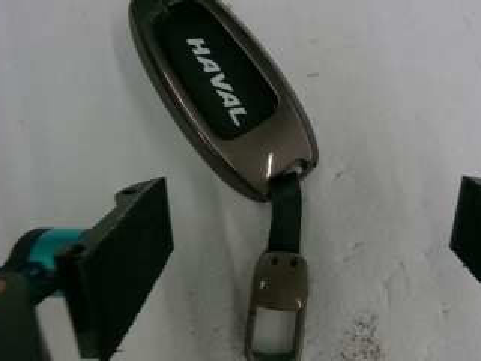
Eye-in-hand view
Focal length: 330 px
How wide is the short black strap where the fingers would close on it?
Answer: Approximately 1.0 cm.
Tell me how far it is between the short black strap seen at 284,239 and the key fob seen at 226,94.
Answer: Approximately 5.6 cm.
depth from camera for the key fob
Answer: Approximately 11.5 cm.
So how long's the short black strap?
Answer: Approximately 2.7 cm.
